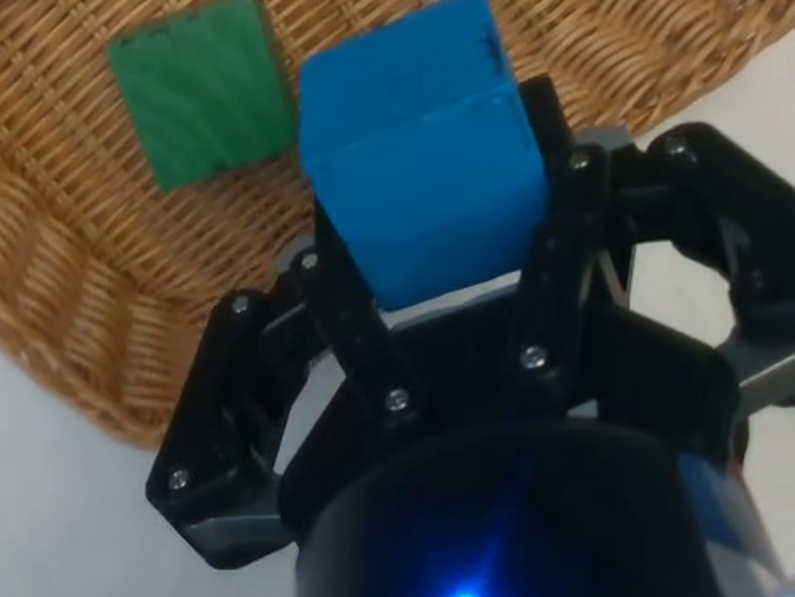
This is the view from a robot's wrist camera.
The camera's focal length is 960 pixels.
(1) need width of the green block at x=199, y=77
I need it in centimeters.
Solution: 4.9 centimeters
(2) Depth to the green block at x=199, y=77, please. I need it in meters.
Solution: 0.301 meters
